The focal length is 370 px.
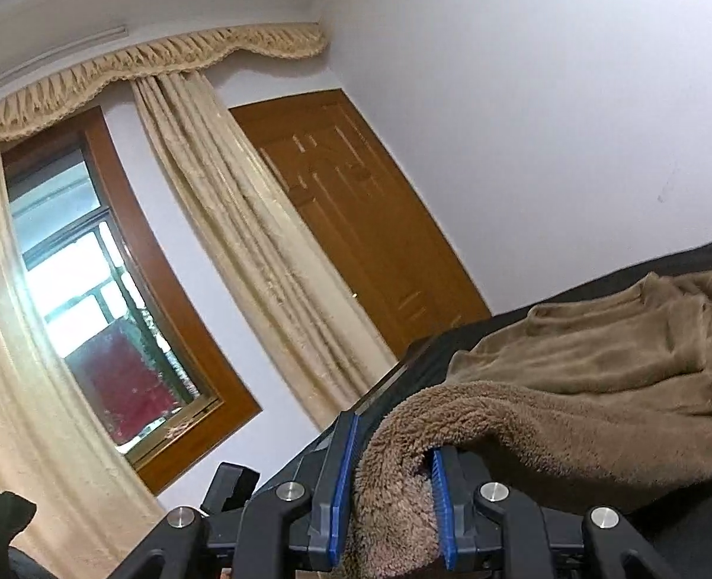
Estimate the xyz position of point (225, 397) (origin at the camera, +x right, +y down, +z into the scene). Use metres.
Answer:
(-0.472, 0.374, 1.212)

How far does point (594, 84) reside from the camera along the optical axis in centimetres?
113.1

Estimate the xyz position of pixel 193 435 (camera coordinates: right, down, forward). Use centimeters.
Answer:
(-57.1, 48.5, 110.4)

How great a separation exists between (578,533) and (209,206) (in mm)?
1438

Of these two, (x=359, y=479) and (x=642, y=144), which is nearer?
(x=359, y=479)

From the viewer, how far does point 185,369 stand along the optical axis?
121.4 cm

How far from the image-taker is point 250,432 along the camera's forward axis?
1.205 metres

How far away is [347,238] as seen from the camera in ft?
5.647

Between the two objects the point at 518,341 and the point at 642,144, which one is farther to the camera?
the point at 642,144

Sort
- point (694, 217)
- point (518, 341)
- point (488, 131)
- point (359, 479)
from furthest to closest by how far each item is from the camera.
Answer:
point (488, 131) > point (694, 217) > point (518, 341) > point (359, 479)

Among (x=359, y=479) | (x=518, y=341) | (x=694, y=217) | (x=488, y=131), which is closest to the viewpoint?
(x=359, y=479)

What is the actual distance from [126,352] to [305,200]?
1018 millimetres

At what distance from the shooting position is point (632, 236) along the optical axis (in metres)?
1.282

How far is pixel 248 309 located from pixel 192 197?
0.502 m

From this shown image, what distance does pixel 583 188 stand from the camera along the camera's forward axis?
1.382 metres

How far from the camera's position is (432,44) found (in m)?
1.564

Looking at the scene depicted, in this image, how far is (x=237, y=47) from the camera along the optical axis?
1.630 m

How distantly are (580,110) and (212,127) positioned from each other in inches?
62.15

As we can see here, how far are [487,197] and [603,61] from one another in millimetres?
928

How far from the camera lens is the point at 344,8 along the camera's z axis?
1777 millimetres

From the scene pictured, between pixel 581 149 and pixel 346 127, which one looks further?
pixel 346 127

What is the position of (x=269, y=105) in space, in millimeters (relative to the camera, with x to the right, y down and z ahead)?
(-467, -965, 1726)

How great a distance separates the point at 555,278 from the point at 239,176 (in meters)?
1.548
